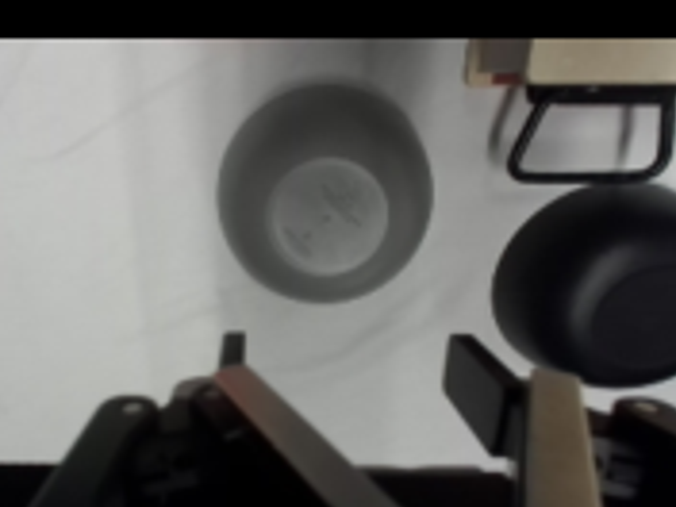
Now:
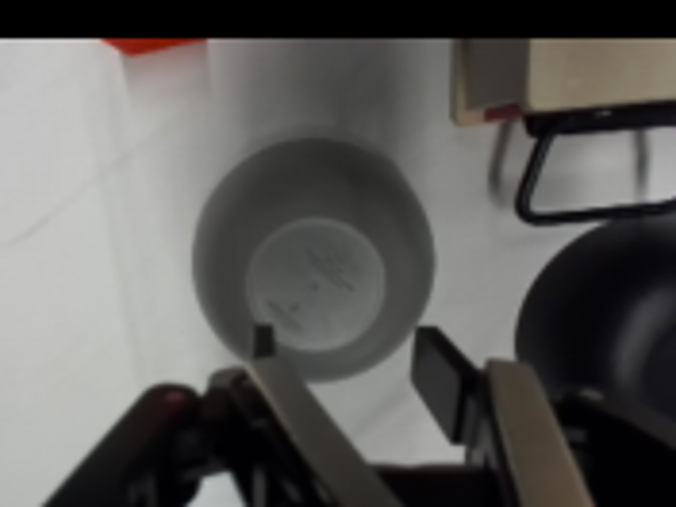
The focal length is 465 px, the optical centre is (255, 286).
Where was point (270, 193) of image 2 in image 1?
[295, 134]
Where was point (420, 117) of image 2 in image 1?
[435, 74]
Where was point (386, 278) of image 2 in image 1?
[387, 217]
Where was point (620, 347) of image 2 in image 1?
[576, 294]
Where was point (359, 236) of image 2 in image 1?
[369, 178]
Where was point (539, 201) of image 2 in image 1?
[529, 161]
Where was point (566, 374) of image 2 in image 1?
[529, 314]
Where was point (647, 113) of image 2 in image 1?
[630, 92]
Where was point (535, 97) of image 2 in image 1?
[534, 71]
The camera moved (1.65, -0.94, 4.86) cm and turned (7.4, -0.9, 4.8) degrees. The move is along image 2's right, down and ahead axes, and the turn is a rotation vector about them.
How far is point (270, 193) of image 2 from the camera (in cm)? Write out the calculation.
Same point in image 1: (295, 134)
Lens distortion: small
Without the rotation = (295, 134) rotated by (-7.4, 0.9, -4.8) degrees = (291, 195)
Shift in x = 291 - 270 = 21 px
Pixels from centre = 291 - 255 = 36 px
Depth = (focal length * move right - pixels from centre * move ahead) / shift = (465 * 1.65 - 36 * 4.86) / 21 = (767.25 - 174.96) / 21 = 592.29 / 21 = 28.2 cm
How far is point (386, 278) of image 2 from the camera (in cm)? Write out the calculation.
Same point in image 1: (387, 217)
Lens distortion: small
Without the rotation = (387, 217) rotated by (-7.4, 0.9, -4.8) degrees = (390, 266)
Shift in y = 266 - 278 = -12 px
Pixels from centre = 266 - 286 = -20 px
Depth = (focal length * move down - pixels from centre * move ahead) / shift = (465 * (-0.94) - (-20) * 4.86) / (-12) = (-437.1 - (-97.2)) / (-12) = -339.9 / (-12) = 28.3 cm
